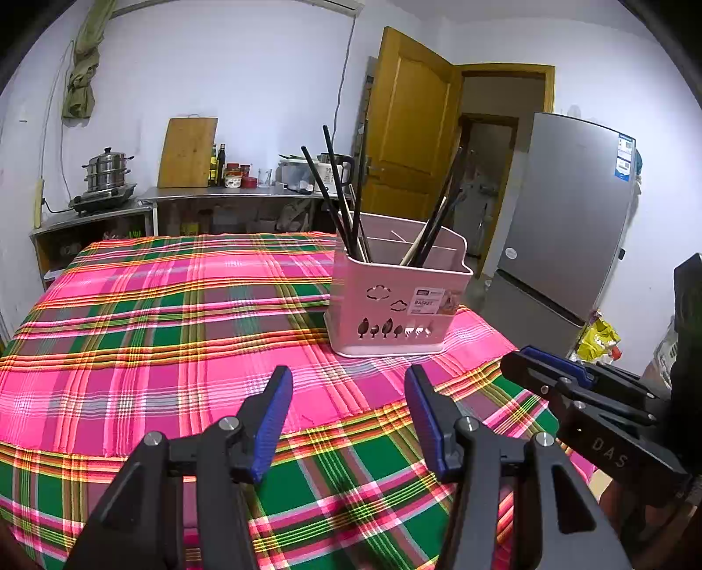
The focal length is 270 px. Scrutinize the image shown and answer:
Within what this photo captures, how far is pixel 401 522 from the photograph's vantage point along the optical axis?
0.443ft

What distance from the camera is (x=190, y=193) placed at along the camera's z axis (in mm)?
1060

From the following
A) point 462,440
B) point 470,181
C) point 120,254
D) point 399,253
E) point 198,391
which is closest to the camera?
point 462,440

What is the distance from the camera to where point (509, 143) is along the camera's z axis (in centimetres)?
219.3

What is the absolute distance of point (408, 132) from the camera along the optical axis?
149.2 centimetres

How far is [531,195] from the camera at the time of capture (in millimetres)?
855

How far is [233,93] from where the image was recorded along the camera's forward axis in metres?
1.155

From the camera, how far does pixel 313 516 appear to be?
13.5cm

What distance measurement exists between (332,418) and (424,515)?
111mm

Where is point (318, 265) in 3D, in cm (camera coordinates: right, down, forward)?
(-5.2, -6.7, 50.4)

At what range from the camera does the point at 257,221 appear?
1546 millimetres

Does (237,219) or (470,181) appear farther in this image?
(470,181)

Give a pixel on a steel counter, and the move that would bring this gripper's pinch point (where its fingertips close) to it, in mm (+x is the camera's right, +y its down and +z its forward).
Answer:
[228,193], offset (-567, -555, 1010)

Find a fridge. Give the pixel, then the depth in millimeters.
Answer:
(571, 211), 714 millimeters

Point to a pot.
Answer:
[105, 173]

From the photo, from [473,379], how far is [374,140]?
1551 mm

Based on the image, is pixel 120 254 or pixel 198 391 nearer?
pixel 198 391

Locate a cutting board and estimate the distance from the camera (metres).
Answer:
(189, 151), 1.173 metres

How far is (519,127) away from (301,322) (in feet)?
10.301

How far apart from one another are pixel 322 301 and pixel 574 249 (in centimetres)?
97.5

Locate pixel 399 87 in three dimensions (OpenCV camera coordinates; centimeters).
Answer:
(32.8, -134.1, 128.1)

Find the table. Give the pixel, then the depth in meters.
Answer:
(132, 316), 0.266 meters
